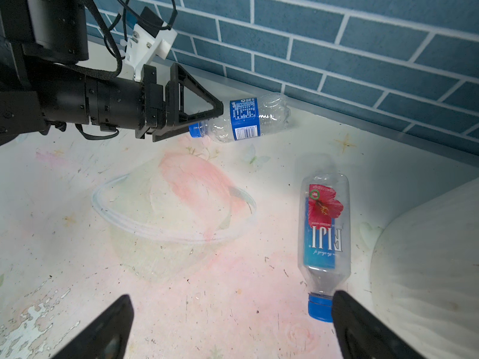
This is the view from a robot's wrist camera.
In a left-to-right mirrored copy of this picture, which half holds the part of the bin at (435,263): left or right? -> left
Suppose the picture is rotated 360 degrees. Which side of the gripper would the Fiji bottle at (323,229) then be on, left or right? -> right
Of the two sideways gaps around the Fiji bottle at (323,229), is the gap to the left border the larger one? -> yes
